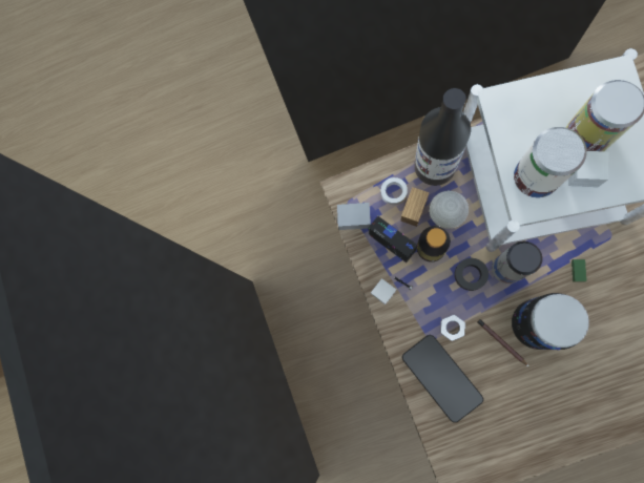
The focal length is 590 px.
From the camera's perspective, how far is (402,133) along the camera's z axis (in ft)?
6.361

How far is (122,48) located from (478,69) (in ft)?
4.124

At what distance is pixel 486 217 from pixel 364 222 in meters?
0.216

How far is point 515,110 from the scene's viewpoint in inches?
35.88

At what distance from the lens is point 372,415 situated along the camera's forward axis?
5.879 feet

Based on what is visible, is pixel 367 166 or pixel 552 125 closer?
pixel 552 125

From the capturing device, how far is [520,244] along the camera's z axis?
925 mm

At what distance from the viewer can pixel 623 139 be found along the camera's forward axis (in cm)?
88.7

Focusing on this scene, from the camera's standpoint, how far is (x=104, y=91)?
2081mm

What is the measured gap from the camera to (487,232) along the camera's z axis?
106.2 centimetres

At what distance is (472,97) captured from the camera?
934mm

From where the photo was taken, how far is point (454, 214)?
3.332ft

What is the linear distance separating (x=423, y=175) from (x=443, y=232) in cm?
13.7

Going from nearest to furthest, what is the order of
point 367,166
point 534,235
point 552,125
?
point 552,125 < point 534,235 < point 367,166

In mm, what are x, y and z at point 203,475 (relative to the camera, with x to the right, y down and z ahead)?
(-177, 347, 863)

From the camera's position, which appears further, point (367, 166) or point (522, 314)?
point (367, 166)

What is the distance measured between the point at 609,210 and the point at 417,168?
13.07 inches

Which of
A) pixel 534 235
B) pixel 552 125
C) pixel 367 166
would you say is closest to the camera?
pixel 552 125

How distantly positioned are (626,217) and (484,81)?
3.104ft

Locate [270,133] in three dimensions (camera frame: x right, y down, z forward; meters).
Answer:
(-0.176, -0.366, 1.986)

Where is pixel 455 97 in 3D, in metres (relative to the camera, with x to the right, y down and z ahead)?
(0.180, -0.195, 0.803)

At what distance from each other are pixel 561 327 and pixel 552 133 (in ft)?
0.971
